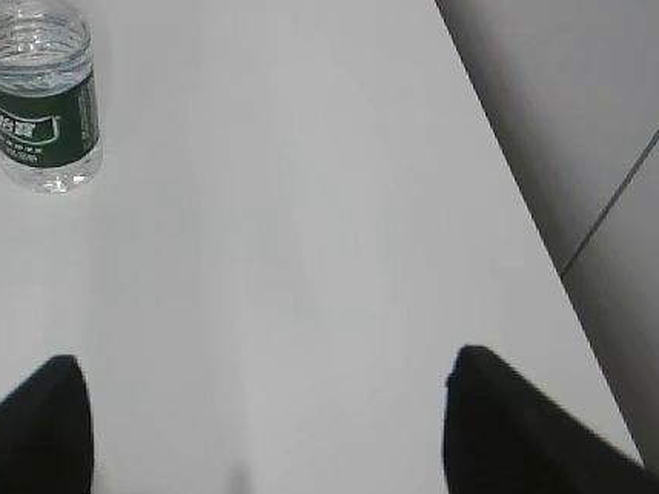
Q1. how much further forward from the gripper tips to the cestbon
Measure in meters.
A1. Around 0.296 meters

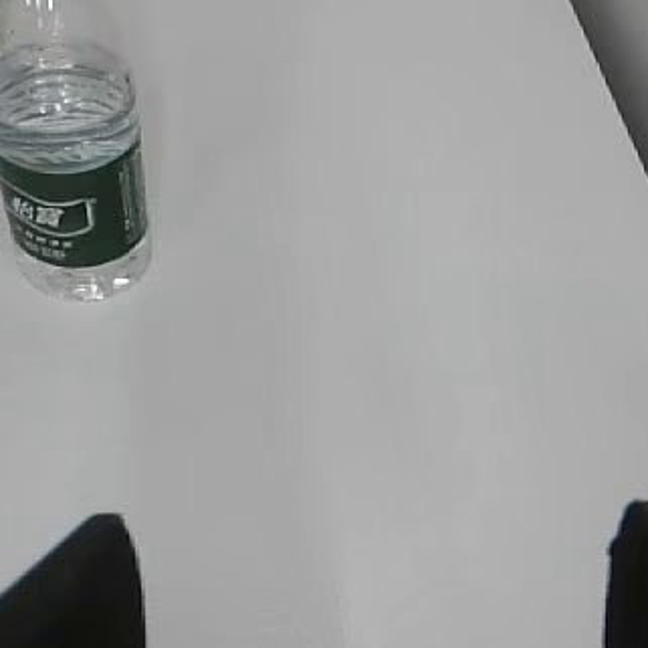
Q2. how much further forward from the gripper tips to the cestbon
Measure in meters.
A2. Around 0.296 meters

